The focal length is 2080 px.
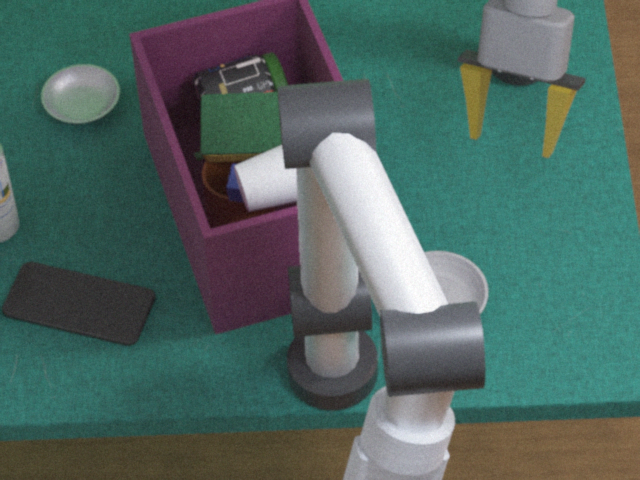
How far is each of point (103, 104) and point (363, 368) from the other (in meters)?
0.50

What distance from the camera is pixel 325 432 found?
2.94m

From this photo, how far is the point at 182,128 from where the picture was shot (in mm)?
2410

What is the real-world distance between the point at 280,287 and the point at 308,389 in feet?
0.40

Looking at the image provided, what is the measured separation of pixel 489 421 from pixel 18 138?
0.65 m

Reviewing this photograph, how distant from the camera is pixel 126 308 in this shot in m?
2.25

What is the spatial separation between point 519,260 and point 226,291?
1.101 ft

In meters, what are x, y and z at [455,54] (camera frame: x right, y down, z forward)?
(0.161, -0.221, 2.474)

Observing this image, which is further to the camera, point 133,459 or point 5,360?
point 133,459

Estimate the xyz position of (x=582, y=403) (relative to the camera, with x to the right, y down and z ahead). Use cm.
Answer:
(27.4, 17.1, 216.8)

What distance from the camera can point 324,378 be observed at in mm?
2154

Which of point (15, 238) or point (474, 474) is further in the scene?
point (474, 474)

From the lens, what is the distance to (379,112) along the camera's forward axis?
7.946 feet

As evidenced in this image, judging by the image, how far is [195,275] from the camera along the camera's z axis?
89.50 inches

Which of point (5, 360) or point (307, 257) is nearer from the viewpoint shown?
point (307, 257)

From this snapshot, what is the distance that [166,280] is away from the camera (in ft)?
7.49

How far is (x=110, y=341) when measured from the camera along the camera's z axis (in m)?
2.23

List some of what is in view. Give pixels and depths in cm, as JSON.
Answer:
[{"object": "phone", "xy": [79, 303], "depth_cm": 225.5}, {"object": "sponge", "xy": [239, 125], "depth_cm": 223.6}]
